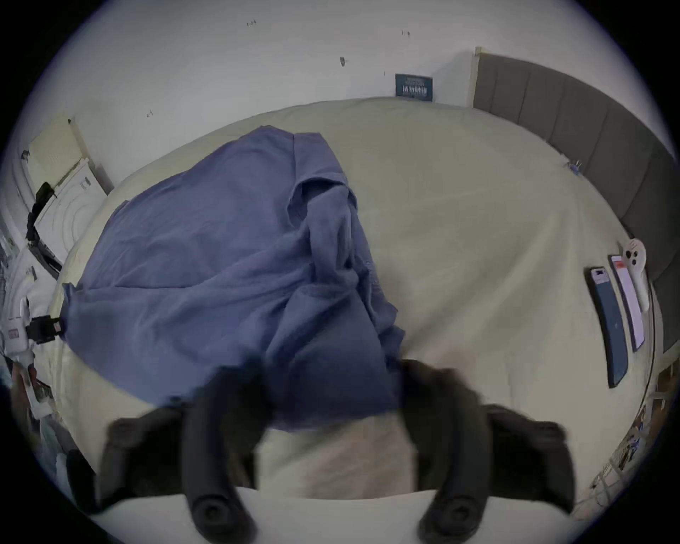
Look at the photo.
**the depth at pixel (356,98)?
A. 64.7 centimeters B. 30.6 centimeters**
A

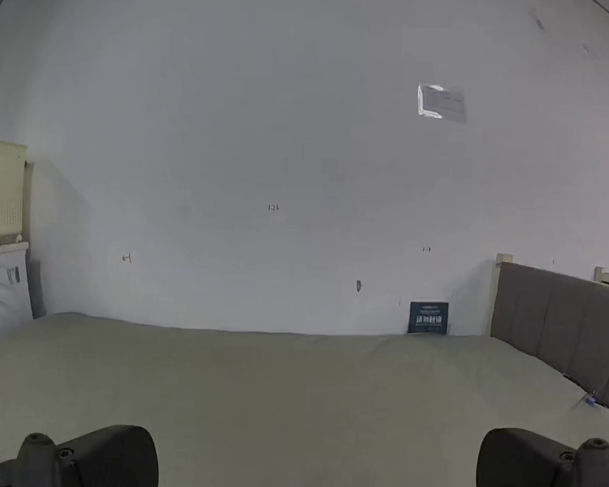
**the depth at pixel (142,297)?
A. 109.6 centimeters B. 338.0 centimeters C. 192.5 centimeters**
A

